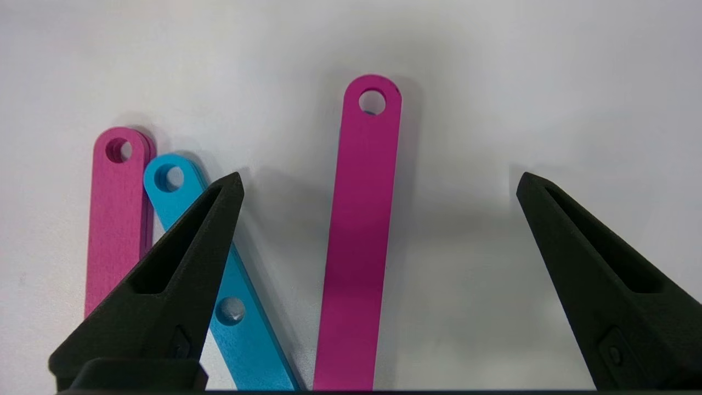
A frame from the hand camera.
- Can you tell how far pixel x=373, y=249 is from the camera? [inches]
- 4.7in, roughly.
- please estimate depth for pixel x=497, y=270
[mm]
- 132mm.
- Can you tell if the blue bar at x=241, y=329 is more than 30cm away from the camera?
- no
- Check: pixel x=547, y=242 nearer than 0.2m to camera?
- yes
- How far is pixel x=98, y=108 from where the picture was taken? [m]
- 0.131m or so.
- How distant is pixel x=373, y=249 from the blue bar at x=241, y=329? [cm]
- That's roughly 5.3cm.
